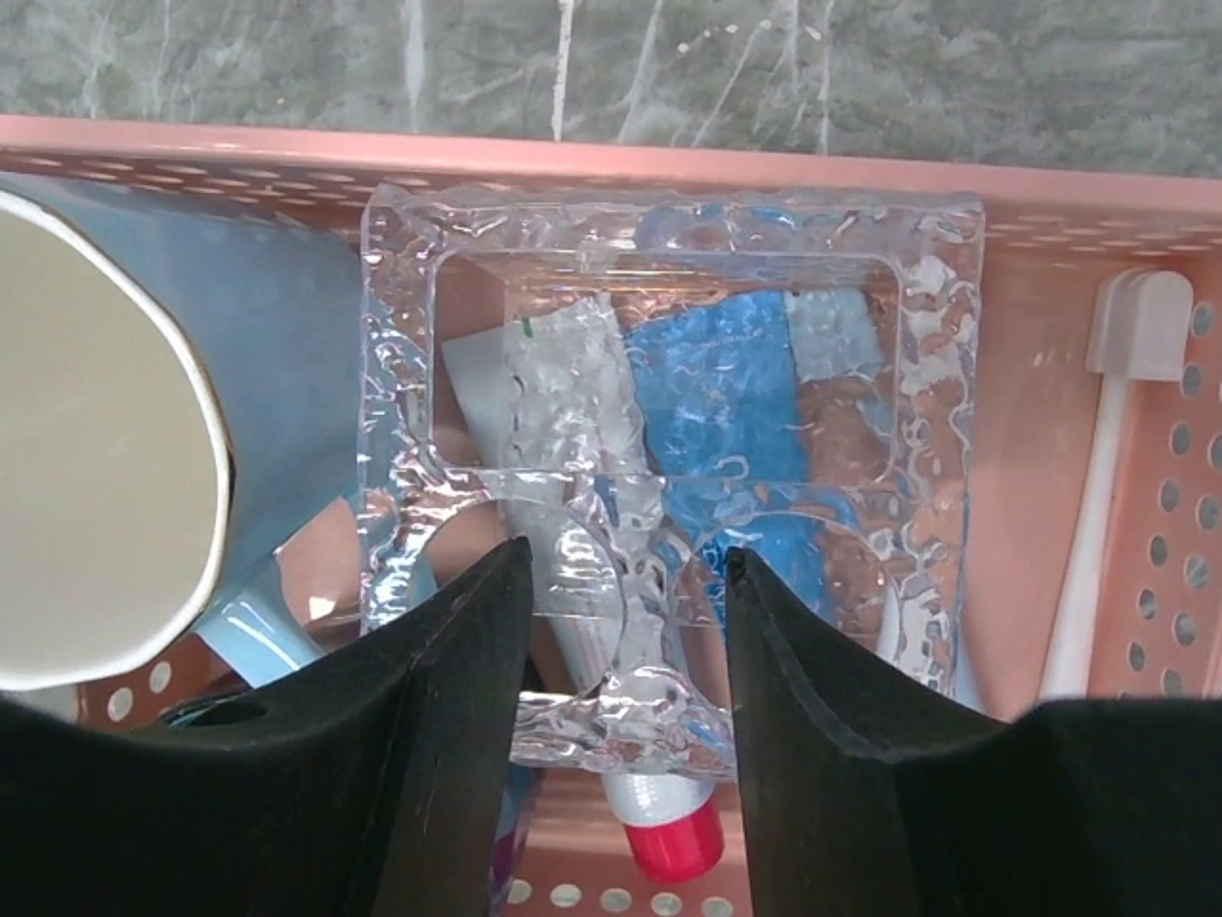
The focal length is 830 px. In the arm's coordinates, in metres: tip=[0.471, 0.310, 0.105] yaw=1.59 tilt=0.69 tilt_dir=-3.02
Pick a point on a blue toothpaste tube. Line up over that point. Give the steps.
Blue toothpaste tube: at (726, 411)
Where the gripper would land: (658, 473)
Offset right in the image ≈ 0.018 m
Offset up in the image ≈ 0.017 m
Image right, in the arm's axes = (cos(yaw), sin(yaw)) = (cos(1.59), sin(1.59)) = (-0.019, 1.000)
Image up, in the arm's axes = (-sin(yaw), cos(yaw)) = (-1.000, -0.019)
Move = offset right · image right + offset up · image up = 0.018 · (-0.019, 1.000) + 0.017 · (-1.000, -0.019) = (-0.017, 0.018) m
New position = tip + move = (0.471, 0.310) + (-0.017, 0.018) = (0.454, 0.328) m
Length of the move = √((-0.017)² + 0.018²) = 0.025 m
Lined up before moving (within 0.02 m)? 0.025 ≥ 0.02, so no
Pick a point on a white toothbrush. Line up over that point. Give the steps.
White toothbrush: at (1100, 478)
Where the gripper would land: (658, 473)
Offset right in the image ≈ 0.120 m
Offset up in the image ≈ -0.002 m
Image right, in the arm's axes = (cos(yaw), sin(yaw)) = (cos(1.59), sin(1.59)) = (-0.019, 1.000)
Image up, in the arm's axes = (-sin(yaw), cos(yaw)) = (-1.000, -0.019)
Move = offset right · image right + offset up · image up = 0.120 · (-0.019, 1.000) + (-0.002) · (-1.000, -0.019) = (0.000, 0.120) m
New position = tip + move = (0.471, 0.310) + (0.000, 0.120) = (0.471, 0.430) m
Length of the move = √(0.000² + 0.120²) = 0.120 m
Lined up before moving (within 0.02 m)? 0.120 ≥ 0.02, so no
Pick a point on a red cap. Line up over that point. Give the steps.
Red cap: at (671, 837)
Where the gripper would land: (658, 473)
Offset right in the image ≈ 0.004 m
Offset up in the image ≈ -0.100 m
Image right, in the arm's axes = (cos(yaw), sin(yaw)) = (cos(1.59), sin(1.59)) = (-0.019, 1.000)
Image up, in the arm's axes = (-sin(yaw), cos(yaw)) = (-1.000, -0.019)
Move = offset right · image right + offset up · image up = 0.004 · (-0.019, 1.000) + (-0.100) · (-1.000, -0.019) = (0.100, 0.006) m
New position = tip + move = (0.471, 0.310) + (0.100, 0.006) = (0.571, 0.316) m
Length of the move = √(0.100² + 0.006²) = 0.100 m
Lined up before moving (within 0.02 m)? 0.100 ≥ 0.02, so no
